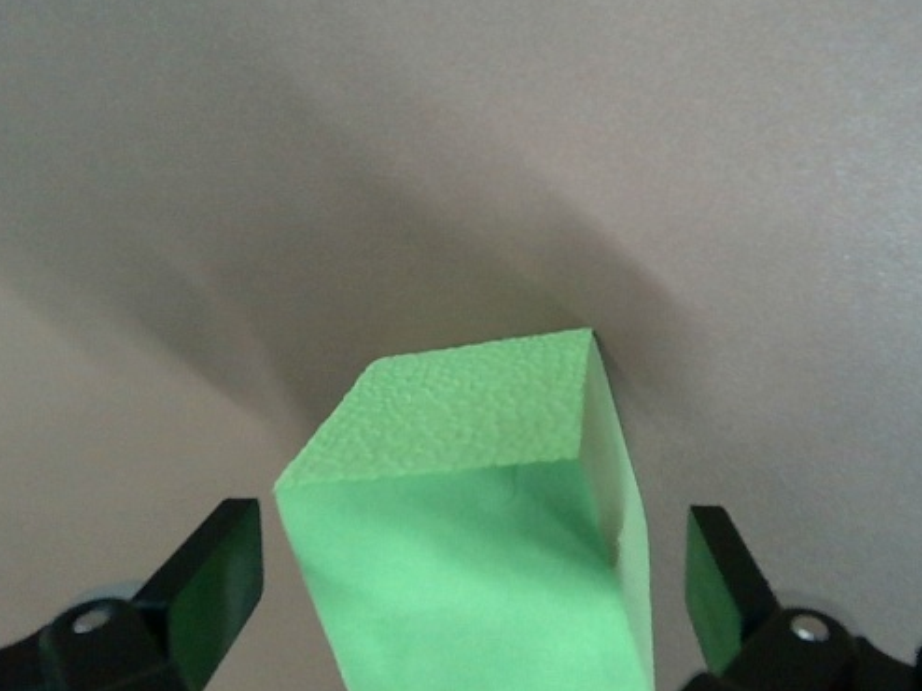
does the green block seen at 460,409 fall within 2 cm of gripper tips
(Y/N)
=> N
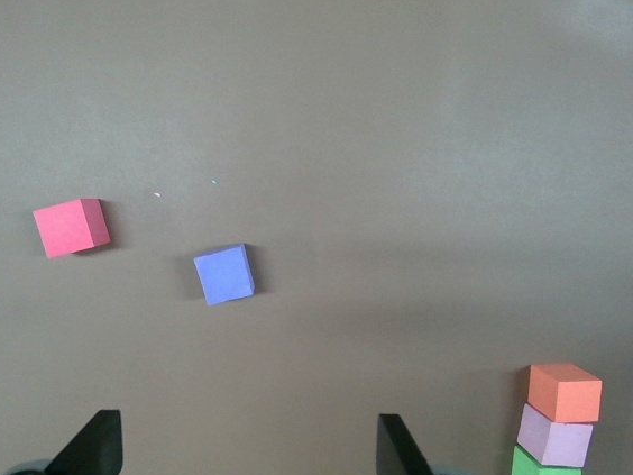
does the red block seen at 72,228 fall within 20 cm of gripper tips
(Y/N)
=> N
